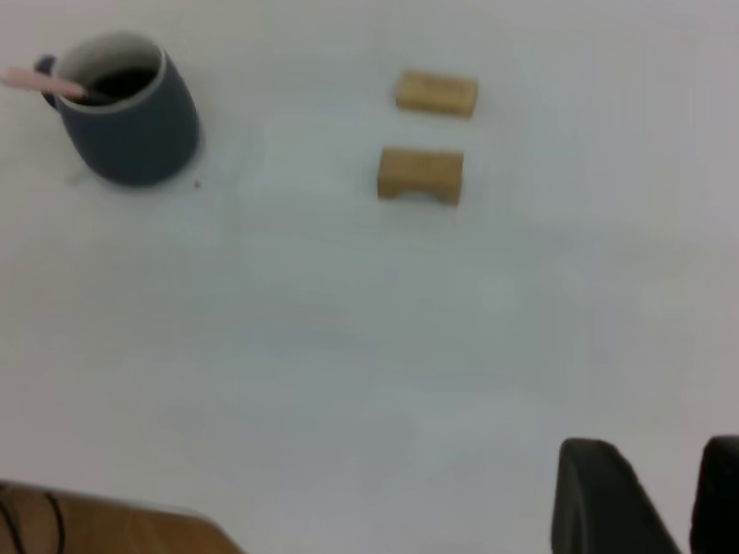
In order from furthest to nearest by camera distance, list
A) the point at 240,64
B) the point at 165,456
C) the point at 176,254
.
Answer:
the point at 240,64 > the point at 176,254 > the point at 165,456

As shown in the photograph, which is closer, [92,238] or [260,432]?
[260,432]

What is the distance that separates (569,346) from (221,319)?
0.233 meters

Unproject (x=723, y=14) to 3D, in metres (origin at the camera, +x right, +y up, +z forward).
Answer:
(0.296, 0.220, 0.655)

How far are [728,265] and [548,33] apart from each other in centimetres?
24.7

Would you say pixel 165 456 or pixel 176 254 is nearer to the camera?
pixel 165 456

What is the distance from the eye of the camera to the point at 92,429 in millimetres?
485

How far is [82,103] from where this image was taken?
52.9 cm

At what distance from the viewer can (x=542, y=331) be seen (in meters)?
0.511

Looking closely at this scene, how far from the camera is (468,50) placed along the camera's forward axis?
642 mm

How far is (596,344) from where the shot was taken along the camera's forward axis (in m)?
0.505

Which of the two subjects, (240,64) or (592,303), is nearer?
(592,303)

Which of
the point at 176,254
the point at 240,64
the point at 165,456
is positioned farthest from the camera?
the point at 240,64

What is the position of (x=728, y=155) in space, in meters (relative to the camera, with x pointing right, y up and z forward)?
(0.266, 0.091, 0.580)

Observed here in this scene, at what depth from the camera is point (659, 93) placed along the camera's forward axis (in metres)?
0.613

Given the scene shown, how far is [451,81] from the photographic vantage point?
23.99 inches

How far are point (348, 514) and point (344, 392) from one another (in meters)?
0.077

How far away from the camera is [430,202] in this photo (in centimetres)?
56.6

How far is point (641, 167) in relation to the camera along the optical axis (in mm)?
577

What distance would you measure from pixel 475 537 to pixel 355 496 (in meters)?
0.074

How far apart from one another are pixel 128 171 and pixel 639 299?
0.369m

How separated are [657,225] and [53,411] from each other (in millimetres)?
430

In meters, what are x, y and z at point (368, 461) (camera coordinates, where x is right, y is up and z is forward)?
(0.000, -0.114, 0.470)
